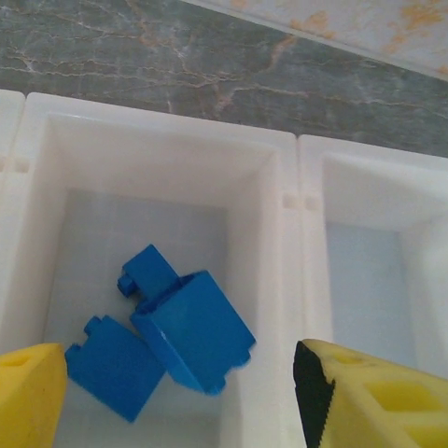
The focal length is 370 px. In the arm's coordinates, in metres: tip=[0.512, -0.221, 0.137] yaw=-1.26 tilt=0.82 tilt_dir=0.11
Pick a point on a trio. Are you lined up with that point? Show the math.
Trio: at (190, 327)
Spot straight below the gripper: (143, 359)
Offset right in the picture ≈ 0.015 m
Offset up in the picture ≈ 0.012 m
Picture right, in the arm's axes = (cos(yaw), sin(yaw)) = (cos(-1.26), sin(-1.26)) = (0.306, -0.952)
Picture up, in the arm's axes = (-sin(yaw), cos(yaw)) = (0.952, 0.306)
Move = offset right * picture right + offset up * picture up = 0.015 * (0.306, -0.952) + 0.012 * (0.952, 0.306) = (0.016, -0.011) m
New position = tip + move = (0.512, -0.221) + (0.016, -0.011) = (0.528, -0.232) m
Distance to move = sqrt(0.016^2 + (-0.011)^2) = 0.019 m
Lined up (within 0.02 m)? 0.019 < 0.02, so yes
